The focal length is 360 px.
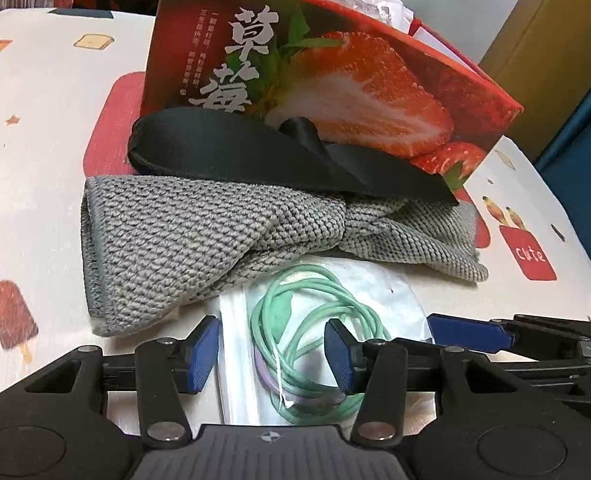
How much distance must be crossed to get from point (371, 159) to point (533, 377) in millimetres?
168

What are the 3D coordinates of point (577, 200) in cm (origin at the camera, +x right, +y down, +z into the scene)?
(54.4, -7.5, 52.4)

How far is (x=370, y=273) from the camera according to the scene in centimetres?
22.4

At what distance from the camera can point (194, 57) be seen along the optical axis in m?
0.198

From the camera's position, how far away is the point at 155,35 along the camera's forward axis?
18.1 centimetres

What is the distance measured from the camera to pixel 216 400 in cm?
14.3

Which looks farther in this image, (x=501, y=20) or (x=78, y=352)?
(x=501, y=20)

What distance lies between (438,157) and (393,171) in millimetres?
95

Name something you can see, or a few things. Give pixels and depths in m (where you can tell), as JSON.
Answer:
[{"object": "red strawberry-printed box", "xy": [326, 77], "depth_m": 0.224}, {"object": "clear bag", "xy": [374, 288]}, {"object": "black eye mask", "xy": [278, 154]}, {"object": "coiled mint-green cable", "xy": [311, 316]}, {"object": "grey knitted headband", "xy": [230, 235], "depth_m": 0.146}]

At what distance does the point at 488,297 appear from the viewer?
0.276 meters

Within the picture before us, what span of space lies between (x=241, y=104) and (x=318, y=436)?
22.1 centimetres

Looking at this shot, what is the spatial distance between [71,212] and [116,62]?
0.200m

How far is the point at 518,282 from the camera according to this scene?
31.3 centimetres

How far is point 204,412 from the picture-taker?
0.138 metres

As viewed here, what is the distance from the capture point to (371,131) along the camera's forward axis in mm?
266

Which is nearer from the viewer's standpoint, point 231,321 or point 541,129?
point 231,321

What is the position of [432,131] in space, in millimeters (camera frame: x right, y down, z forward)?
(114, -90, 272)

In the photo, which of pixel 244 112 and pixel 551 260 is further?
pixel 551 260
